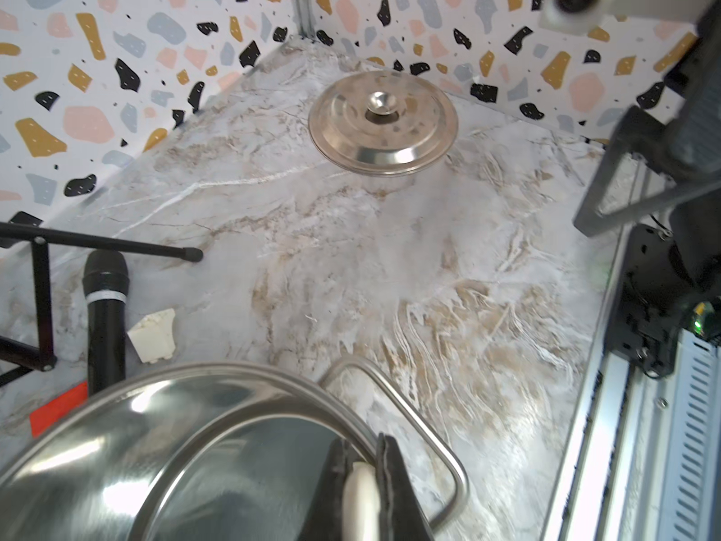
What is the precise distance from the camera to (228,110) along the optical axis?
1.873 ft

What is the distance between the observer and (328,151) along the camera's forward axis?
514 millimetres

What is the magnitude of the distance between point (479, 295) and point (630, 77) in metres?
0.446

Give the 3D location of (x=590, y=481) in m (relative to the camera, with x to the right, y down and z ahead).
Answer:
(0.232, 0.199, 0.292)

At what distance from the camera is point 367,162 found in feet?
1.639

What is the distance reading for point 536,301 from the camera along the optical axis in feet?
1.266

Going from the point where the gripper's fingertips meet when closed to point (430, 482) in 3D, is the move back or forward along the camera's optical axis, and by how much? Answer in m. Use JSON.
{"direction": "forward", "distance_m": 0.201}

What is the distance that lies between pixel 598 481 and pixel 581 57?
0.591 meters

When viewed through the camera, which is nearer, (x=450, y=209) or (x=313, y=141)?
(x=450, y=209)

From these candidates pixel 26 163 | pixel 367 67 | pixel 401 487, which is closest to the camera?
pixel 401 487

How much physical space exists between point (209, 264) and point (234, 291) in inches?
2.23

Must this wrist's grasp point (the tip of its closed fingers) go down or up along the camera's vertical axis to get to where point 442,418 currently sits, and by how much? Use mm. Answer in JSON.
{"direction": "down", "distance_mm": 97}

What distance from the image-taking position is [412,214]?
0.455 m

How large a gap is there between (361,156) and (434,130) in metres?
0.136

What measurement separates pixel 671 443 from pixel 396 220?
0.391m

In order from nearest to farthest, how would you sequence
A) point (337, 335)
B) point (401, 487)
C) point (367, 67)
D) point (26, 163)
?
point (401, 487)
point (337, 335)
point (26, 163)
point (367, 67)

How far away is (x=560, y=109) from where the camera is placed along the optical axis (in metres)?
0.578

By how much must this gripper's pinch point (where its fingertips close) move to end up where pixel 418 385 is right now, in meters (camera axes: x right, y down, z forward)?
(0.064, 0.069, 0.245)

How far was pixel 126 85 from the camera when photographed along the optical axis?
49.0 centimetres

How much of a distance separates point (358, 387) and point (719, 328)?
452mm

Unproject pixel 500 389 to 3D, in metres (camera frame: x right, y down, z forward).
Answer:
(0.158, 0.126, 0.335)

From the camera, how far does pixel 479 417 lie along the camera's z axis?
322mm

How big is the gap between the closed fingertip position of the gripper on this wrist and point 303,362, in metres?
0.272

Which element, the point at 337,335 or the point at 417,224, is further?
the point at 417,224

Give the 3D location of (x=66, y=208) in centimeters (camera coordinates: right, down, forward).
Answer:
(-46.0, -9.1, 48.6)

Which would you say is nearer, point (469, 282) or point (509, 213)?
point (469, 282)

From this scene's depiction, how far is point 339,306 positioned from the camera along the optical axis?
0.385m
